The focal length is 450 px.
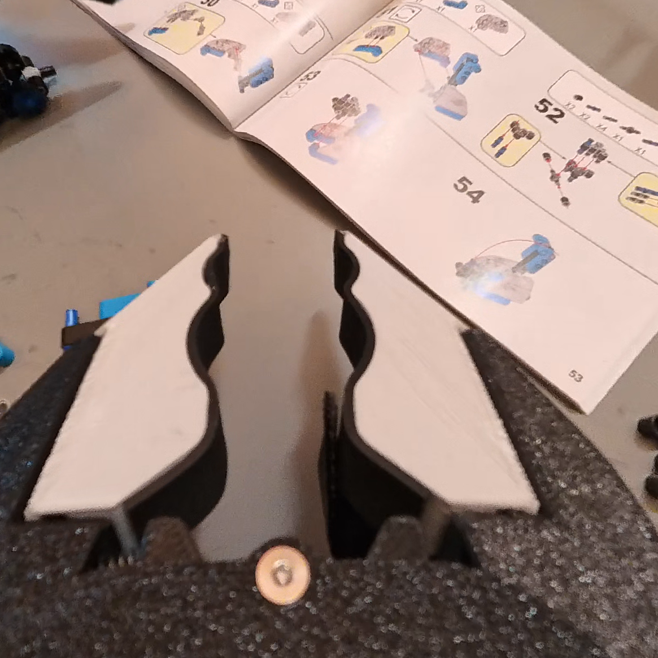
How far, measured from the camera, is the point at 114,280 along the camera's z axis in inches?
7.40

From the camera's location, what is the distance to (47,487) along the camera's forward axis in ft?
0.210

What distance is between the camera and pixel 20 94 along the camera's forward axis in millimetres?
202

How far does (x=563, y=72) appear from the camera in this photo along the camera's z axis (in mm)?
200

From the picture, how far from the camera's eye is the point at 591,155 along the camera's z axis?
19.3 centimetres

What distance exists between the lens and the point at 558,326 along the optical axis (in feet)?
0.569

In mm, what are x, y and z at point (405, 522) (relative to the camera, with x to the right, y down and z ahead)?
(9, 25, 64)

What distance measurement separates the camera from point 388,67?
0.642 feet

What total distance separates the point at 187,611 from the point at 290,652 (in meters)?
0.011

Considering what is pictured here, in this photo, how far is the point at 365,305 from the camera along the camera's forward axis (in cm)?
10.2

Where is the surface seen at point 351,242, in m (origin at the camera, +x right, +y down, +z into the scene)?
(0.005, -0.025, 0.124)

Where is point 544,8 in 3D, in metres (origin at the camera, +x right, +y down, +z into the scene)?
(0.105, -0.161, 0.221)

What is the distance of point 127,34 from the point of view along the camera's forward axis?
8.74 inches

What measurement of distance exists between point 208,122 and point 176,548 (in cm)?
20.4
